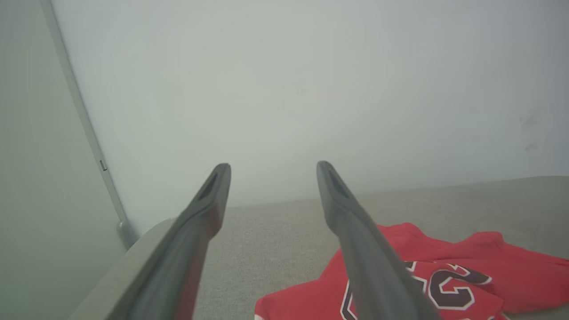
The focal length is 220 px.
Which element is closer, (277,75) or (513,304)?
(513,304)

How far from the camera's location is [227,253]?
0.376 m

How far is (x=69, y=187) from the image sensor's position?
0.575m

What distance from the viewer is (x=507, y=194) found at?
1.458 ft

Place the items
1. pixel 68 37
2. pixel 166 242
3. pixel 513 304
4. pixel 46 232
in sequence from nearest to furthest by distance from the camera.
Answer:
pixel 166 242, pixel 513 304, pixel 46 232, pixel 68 37

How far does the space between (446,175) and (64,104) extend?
1164 mm

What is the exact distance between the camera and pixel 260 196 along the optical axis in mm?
723

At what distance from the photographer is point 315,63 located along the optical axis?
23.87 inches

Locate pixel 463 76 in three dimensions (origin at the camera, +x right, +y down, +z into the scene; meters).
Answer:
(0.527, -0.226, 0.612)

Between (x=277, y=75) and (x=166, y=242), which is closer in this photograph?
(x=166, y=242)

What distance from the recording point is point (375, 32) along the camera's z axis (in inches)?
22.89

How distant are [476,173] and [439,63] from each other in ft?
1.267

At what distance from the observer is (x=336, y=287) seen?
0.799 ft

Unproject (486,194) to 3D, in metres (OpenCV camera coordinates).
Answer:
(0.445, 0.089, 0.456)

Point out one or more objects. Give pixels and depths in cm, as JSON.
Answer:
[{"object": "wall strip", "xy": [85, 120], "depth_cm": 63.5}]

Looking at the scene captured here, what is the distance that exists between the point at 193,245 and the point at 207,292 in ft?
1.000

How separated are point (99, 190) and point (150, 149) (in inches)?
8.25

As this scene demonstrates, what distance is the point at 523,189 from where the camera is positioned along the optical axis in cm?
45.6
